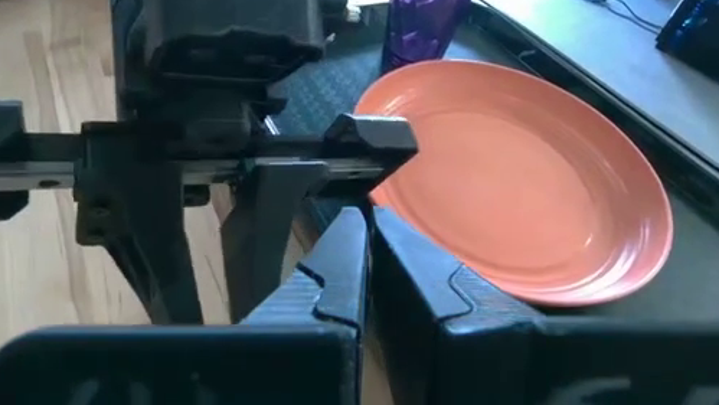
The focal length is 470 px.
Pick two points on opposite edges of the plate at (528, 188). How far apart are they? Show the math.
True size ≈ 24.5 cm
Edge pixels: (377, 82), (655, 273)
Size in the image = √((655 - 377)² + (273 - 82)²) = 337 px
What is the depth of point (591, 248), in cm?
34.9
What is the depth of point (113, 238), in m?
0.16
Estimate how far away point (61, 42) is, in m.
0.46
